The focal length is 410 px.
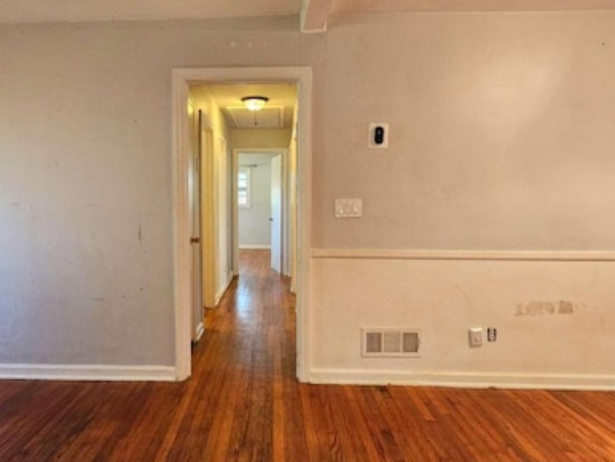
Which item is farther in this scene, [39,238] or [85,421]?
[39,238]

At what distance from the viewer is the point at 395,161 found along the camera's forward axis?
283 cm

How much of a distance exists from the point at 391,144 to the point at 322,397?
169 centimetres

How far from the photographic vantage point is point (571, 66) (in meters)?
2.87

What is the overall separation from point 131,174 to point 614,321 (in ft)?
10.9

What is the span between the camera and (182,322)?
9.16ft

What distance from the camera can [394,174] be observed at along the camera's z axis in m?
2.84

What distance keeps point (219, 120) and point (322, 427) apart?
3.87 metres

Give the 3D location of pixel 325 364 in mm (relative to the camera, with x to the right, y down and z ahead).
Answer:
(96, 897, 2869)

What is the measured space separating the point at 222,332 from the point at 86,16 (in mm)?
2803

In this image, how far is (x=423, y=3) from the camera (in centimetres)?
262

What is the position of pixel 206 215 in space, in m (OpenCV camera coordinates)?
(-1.09, -0.16, 4.22)

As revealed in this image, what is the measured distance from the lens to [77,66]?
2569 millimetres

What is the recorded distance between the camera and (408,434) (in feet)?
7.59

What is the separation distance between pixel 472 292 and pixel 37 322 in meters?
2.97

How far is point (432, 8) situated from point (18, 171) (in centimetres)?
292

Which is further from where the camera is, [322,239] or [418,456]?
[322,239]

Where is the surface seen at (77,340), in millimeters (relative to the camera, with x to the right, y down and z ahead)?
(-1616, 761, 2709)

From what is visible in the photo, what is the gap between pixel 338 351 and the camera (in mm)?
2874

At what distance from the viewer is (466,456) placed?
216cm

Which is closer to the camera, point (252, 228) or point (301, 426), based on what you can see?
point (301, 426)

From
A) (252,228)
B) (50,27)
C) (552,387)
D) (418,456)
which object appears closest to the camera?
(418,456)

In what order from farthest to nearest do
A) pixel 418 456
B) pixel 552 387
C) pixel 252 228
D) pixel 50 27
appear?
1. pixel 252 228
2. pixel 552 387
3. pixel 50 27
4. pixel 418 456
